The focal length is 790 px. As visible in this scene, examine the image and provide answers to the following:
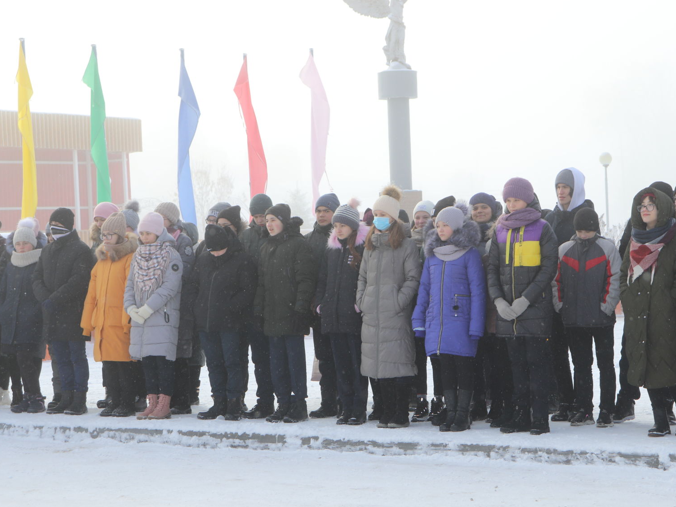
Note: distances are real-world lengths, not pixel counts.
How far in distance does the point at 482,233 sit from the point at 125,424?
11.1 ft

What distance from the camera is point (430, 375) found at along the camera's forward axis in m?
9.53

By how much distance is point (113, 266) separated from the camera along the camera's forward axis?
7124mm

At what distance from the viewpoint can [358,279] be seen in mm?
6294

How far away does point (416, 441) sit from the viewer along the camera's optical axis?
18.7ft

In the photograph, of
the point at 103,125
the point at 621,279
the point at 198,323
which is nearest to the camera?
the point at 621,279

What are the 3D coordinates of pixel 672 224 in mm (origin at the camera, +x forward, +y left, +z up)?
(5435, -2332, 199)

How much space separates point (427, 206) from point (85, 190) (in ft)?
92.0

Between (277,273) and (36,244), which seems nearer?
(277,273)

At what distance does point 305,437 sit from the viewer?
6.04 meters

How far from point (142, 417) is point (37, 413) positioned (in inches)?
49.2

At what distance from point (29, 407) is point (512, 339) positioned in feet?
15.1

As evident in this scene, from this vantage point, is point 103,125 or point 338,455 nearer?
point 338,455

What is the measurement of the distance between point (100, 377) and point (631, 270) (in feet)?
22.2

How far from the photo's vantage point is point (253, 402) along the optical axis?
7.73 m

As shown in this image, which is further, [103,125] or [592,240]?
[103,125]

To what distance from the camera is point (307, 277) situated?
653 centimetres

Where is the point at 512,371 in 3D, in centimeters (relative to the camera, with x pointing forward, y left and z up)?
(597, -132, -90)

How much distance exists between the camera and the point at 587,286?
578 centimetres

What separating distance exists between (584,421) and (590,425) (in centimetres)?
8

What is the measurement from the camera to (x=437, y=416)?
6.27 meters

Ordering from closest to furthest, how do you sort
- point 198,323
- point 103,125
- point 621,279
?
point 621,279
point 198,323
point 103,125

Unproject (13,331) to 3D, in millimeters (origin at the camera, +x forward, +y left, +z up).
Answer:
(7507, 3037, -734)
